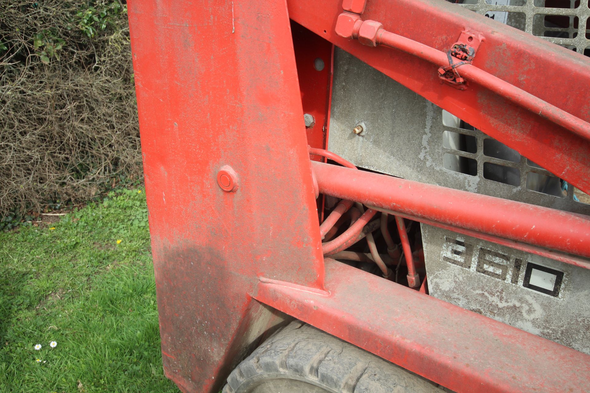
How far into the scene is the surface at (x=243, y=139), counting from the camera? 976 millimeters.
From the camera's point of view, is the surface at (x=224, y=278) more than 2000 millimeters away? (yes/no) No.
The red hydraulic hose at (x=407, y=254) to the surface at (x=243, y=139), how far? 360 millimeters.
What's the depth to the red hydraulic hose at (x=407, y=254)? 1080 millimeters.
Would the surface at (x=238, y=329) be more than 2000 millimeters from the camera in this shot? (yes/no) No.
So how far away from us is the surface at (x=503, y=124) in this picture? 870 millimeters.
